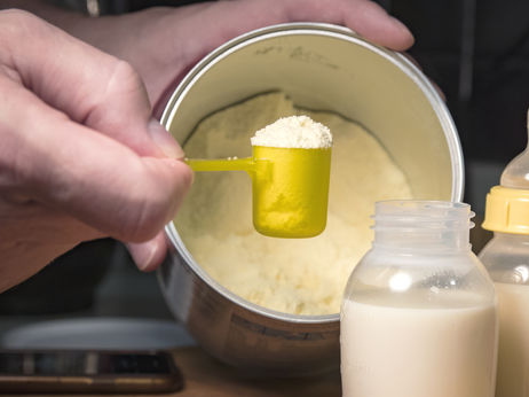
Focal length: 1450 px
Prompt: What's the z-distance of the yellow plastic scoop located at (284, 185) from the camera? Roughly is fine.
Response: I'd say 61 centimeters.

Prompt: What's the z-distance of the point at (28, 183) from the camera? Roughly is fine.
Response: I'd say 54 centimeters.

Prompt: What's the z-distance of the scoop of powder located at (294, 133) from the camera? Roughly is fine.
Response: I'd say 61 centimeters.

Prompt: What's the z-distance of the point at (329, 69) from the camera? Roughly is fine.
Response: I'd say 75 centimeters.

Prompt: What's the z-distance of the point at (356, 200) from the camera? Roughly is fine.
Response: I'd say 76 centimeters.

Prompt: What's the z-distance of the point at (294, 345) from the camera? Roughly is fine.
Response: I'd say 70 centimeters.

